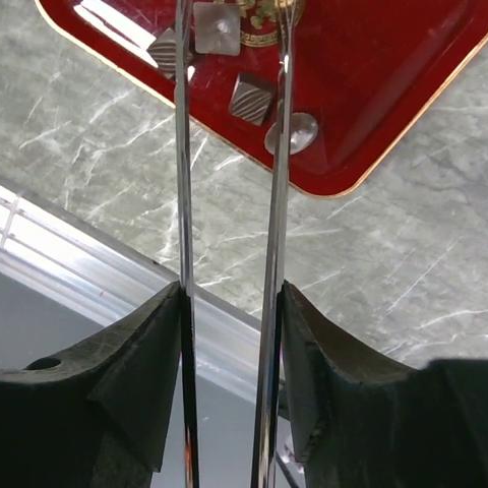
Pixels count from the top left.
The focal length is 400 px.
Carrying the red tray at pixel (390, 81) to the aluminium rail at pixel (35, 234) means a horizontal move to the left in the frame.
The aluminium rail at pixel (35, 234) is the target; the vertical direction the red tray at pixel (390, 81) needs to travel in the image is down.
